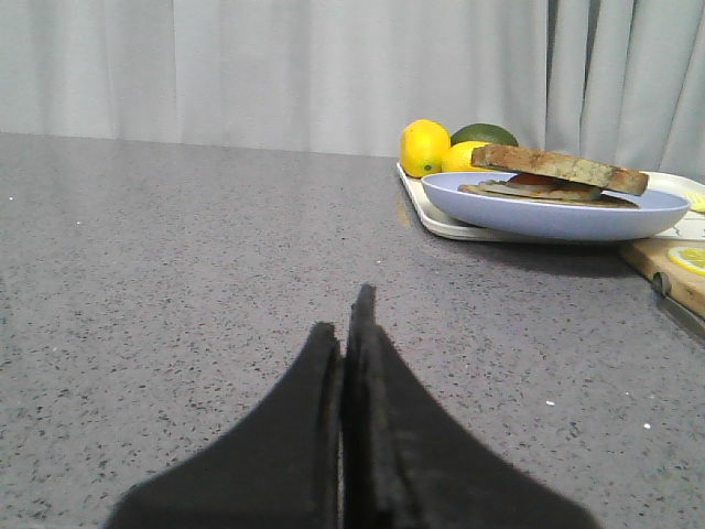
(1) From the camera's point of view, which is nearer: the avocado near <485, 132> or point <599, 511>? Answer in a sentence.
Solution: That would be point <599, 511>.
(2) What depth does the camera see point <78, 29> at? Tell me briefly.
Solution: About 699mm from the camera.
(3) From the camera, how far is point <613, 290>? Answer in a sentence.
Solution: I'd estimate 388mm.
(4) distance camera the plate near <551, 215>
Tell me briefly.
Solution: Somewhere near 389mm.
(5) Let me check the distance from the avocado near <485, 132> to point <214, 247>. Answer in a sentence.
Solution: The distance is about 368mm.
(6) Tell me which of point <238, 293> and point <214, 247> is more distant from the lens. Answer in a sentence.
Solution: It's point <214, 247>.
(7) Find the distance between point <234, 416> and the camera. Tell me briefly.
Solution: 239mm from the camera.
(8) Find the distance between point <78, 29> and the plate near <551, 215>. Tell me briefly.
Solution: 636mm
